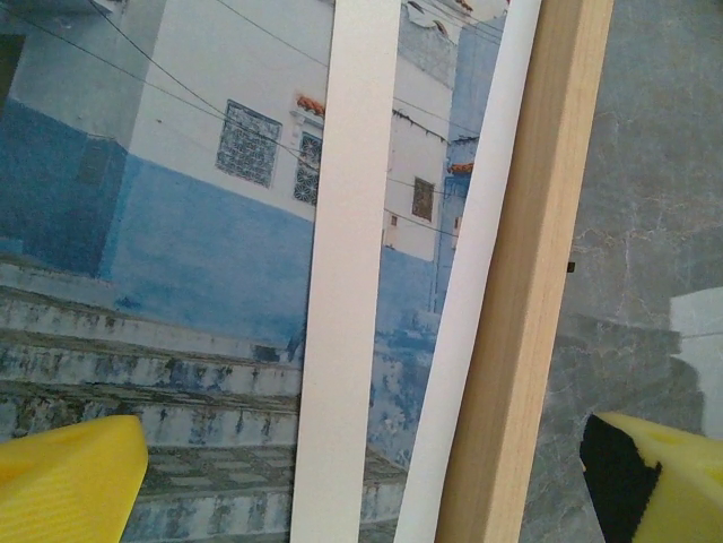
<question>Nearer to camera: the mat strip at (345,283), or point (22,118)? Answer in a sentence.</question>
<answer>That would be point (22,118).</answer>
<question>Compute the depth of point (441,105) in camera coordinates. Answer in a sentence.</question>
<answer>Point (441,105) sits about 16.4 centimeters away.</answer>
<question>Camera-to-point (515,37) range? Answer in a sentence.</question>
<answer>That's 18.3 centimeters.</answer>
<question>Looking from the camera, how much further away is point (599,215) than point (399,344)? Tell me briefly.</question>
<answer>6.4 centimeters more distance.</answer>
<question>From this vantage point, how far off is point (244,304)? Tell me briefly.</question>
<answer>About 12.9 centimeters from the camera.</answer>
